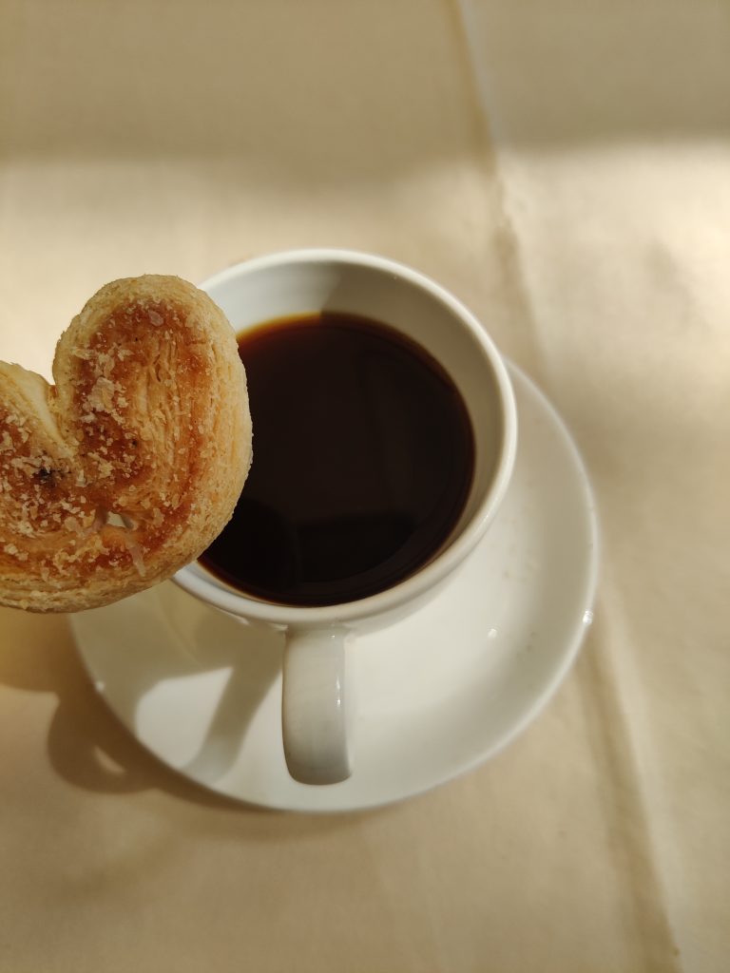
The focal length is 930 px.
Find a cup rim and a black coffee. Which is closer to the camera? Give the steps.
Cup rim: at (468, 530), depth ≈ 20.1 cm
Black coffee: at (343, 463), depth ≈ 24.6 cm
Compare the depths: 20.1 < 24.6
Closer: cup rim
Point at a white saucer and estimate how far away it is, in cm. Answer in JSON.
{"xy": [399, 666], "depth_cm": 23.5}
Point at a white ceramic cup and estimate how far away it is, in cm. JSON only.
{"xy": [489, 483], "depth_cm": 20.8}
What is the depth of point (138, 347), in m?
0.180
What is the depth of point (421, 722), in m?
0.228
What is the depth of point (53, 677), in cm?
24.5
